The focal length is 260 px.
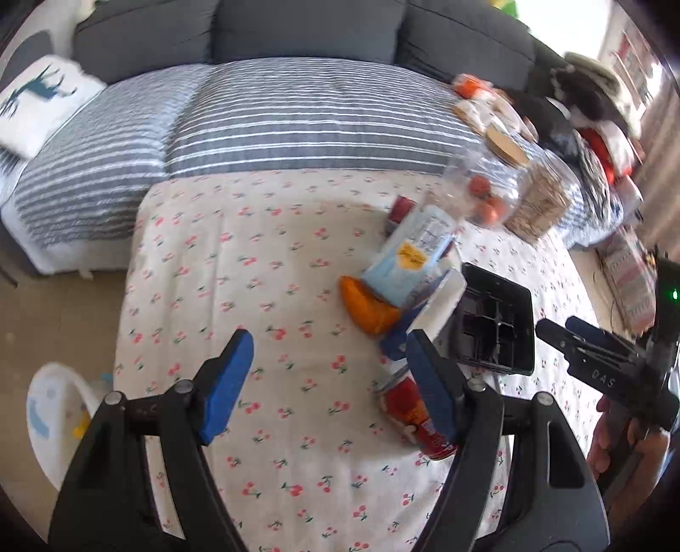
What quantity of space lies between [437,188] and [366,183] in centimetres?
12.0

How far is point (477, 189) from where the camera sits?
31.9cm

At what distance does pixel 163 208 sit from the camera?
288mm

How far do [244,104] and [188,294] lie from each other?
0.322m

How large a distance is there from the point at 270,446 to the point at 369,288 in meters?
0.171

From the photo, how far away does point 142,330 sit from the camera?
216mm

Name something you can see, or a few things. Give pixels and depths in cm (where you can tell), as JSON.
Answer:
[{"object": "white plastic bin", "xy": [51, 408]}, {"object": "red drink can", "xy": [410, 414], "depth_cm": 17.1}]

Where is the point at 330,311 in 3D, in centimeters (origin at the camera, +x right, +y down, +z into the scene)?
(0.1, 4.3, 25.5)

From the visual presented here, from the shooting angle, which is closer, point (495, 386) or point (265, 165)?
point (495, 386)

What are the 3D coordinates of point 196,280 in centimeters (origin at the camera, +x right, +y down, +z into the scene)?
(-14.0, 1.4, 24.9)

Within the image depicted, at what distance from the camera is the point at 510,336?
0.788ft

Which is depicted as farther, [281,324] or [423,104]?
[423,104]

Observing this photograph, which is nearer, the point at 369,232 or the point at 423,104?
the point at 369,232

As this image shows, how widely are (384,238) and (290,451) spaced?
0.833 feet

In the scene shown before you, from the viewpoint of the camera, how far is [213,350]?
21.5cm

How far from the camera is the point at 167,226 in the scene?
0.280 meters

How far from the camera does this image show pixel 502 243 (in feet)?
1.130

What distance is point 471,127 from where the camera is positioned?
411 mm
